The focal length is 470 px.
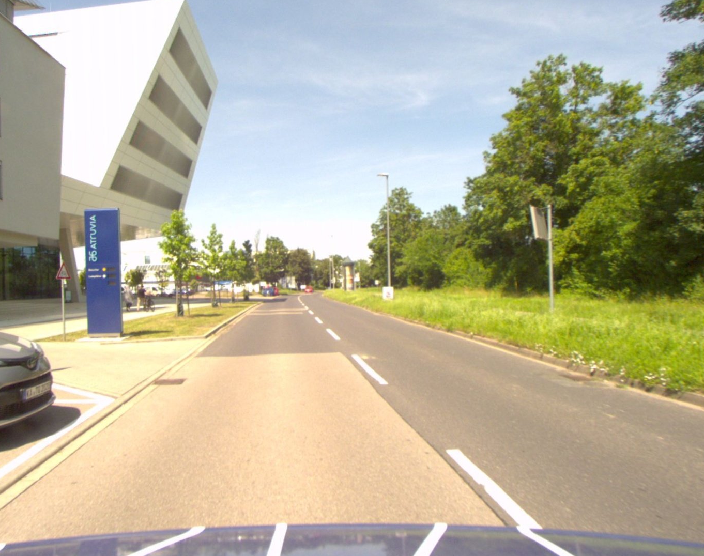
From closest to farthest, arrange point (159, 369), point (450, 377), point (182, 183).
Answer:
point (450, 377)
point (159, 369)
point (182, 183)

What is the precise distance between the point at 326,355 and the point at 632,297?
2196 centimetres

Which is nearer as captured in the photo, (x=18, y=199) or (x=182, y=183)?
(x=18, y=199)

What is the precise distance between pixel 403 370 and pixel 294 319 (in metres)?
12.4

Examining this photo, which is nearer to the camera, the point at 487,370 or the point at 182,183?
the point at 487,370

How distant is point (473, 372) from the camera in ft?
29.9

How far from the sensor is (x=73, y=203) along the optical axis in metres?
33.0

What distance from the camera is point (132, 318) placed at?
2248 cm

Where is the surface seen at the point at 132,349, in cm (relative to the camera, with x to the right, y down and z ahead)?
(-597, 193, 1179)

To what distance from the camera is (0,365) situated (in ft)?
14.1

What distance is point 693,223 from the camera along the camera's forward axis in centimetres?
2236

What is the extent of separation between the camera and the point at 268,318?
23474mm

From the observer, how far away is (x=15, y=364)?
4502 mm

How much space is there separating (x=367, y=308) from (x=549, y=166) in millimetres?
21615

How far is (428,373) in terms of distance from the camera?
352 inches

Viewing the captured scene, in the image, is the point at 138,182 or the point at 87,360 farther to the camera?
the point at 138,182

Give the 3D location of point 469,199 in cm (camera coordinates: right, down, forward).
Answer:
(1128, -790, 5063)

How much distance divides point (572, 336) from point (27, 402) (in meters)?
9.76

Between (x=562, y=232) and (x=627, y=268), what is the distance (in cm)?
569

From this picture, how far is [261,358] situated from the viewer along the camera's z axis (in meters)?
10.8

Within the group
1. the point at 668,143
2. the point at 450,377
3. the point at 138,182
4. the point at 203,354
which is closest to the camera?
the point at 450,377

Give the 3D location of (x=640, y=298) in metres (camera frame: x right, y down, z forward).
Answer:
(14.05, 1.11, 26.16)

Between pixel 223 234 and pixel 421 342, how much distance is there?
21.2 metres
